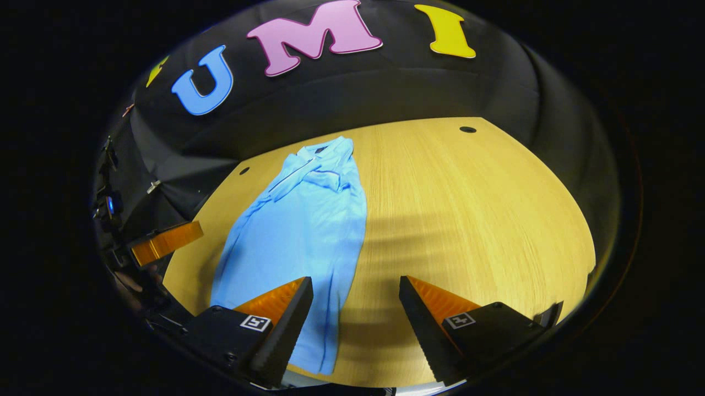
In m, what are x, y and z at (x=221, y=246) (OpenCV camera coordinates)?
(-0.314, 0.117, 0.323)

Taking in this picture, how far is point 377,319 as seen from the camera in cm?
15.7

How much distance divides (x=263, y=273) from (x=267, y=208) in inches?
7.09

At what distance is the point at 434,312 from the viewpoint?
78 mm

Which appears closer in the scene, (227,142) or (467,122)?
(467,122)

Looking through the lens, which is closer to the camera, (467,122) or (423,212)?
(423,212)

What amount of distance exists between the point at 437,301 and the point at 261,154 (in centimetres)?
83.4

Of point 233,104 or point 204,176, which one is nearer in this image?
point 233,104

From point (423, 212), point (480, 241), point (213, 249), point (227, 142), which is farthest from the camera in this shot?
point (227, 142)

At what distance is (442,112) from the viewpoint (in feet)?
1.61

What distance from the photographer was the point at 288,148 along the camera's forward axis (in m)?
0.64

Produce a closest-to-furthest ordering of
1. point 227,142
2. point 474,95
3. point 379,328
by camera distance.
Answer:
point 379,328
point 474,95
point 227,142

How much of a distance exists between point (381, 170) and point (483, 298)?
32.3cm

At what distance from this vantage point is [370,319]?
0.520 feet

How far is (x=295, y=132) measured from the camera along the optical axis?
0.60 meters

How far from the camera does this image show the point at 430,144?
40.0cm

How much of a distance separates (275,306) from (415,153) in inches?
16.29

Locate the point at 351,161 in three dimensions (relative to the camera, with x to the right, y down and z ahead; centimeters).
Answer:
(-0.3, -11.4, 42.4)

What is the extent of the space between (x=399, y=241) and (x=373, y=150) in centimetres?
30.4

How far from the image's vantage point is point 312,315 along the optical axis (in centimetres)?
17.2

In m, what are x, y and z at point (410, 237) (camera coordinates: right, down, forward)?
(0.079, 0.054, 0.228)

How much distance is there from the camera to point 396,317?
0.15 m

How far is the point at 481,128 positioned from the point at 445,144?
0.20 m
